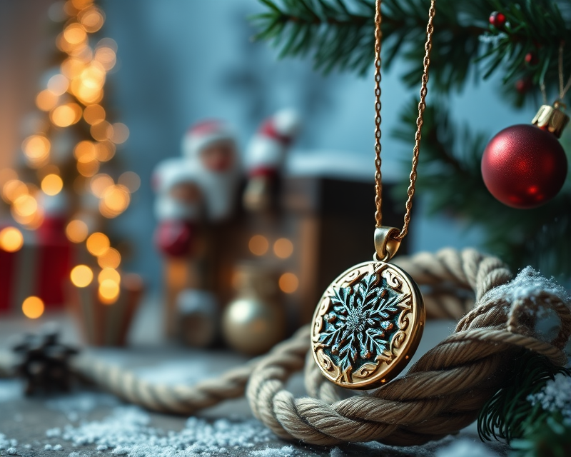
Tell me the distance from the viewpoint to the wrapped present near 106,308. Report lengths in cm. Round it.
44 cm

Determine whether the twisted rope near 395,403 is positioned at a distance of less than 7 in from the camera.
No

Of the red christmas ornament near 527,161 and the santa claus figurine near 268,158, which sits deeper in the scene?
The santa claus figurine

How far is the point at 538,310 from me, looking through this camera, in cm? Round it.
26 cm

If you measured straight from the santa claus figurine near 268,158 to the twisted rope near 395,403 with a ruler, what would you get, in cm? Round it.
21 cm

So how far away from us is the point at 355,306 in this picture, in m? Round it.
0.28 m

